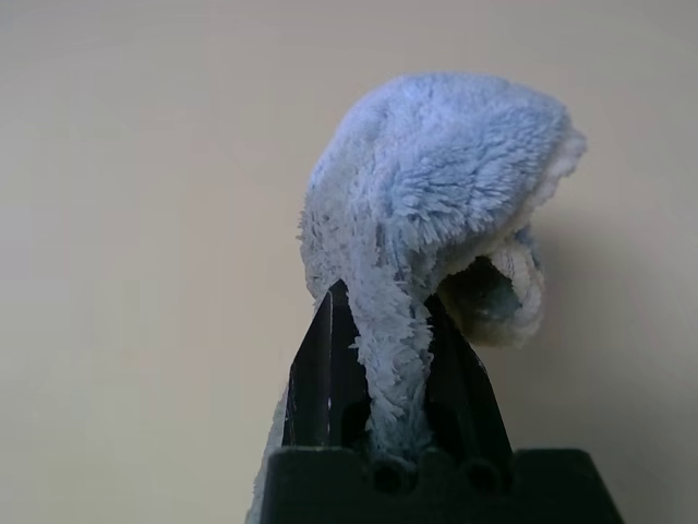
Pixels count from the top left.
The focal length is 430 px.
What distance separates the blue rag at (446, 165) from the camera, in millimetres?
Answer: 100 millimetres
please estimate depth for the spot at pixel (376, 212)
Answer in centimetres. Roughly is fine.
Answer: 10 centimetres
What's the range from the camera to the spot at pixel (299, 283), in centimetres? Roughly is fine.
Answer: 28 centimetres
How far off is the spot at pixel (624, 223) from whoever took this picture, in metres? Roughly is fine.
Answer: 0.23 metres
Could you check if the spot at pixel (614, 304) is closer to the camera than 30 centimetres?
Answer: yes
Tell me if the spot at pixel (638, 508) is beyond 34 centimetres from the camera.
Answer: no
